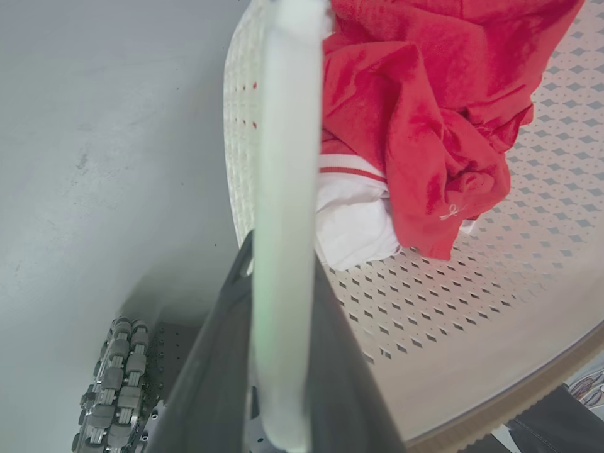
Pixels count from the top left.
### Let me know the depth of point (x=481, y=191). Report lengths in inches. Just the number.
9.6

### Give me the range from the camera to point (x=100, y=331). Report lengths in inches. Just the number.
17.7

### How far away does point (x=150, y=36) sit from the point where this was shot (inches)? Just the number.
13.7

